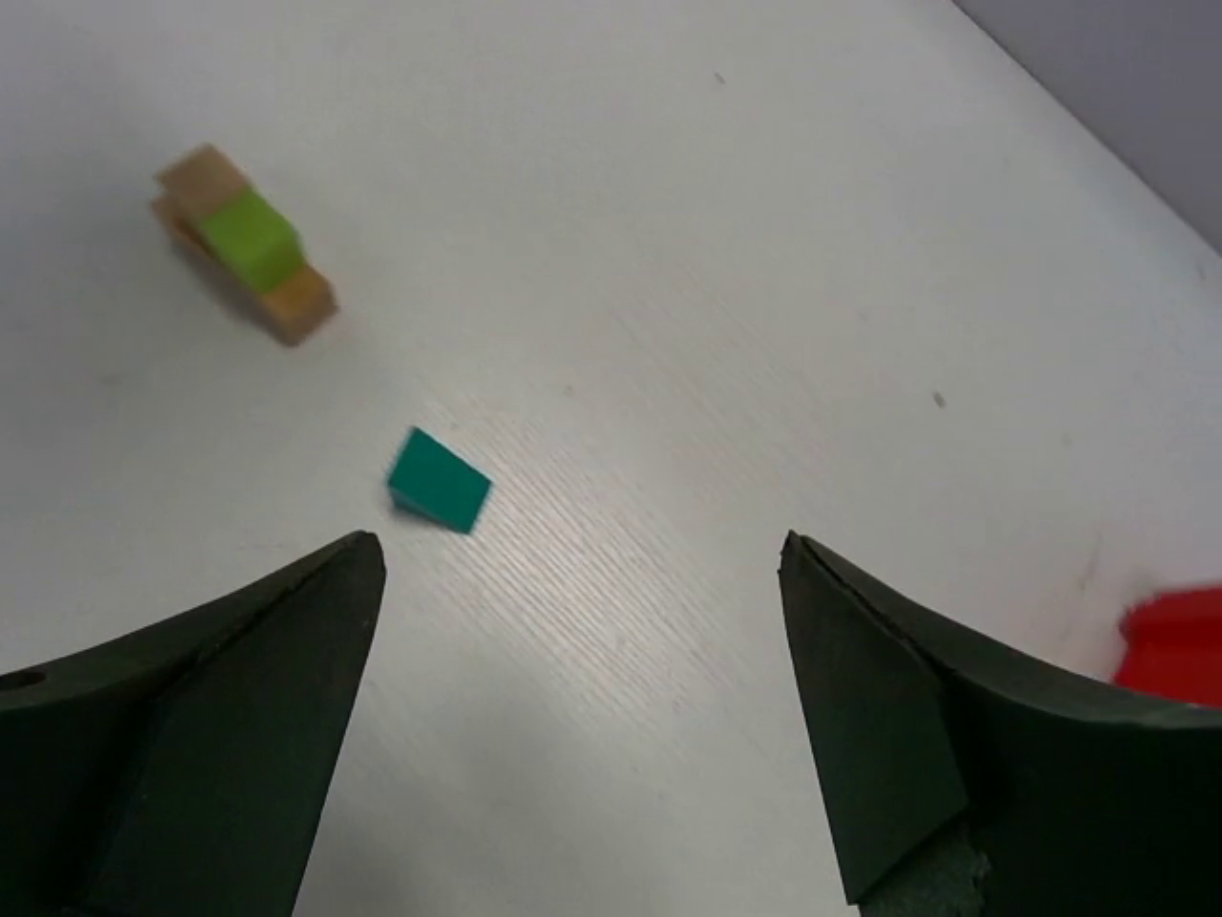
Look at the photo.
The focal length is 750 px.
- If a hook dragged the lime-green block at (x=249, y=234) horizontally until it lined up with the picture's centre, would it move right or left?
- right
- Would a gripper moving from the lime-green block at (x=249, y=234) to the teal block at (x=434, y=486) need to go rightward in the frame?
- yes
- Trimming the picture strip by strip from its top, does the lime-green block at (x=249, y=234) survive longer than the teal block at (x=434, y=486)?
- no
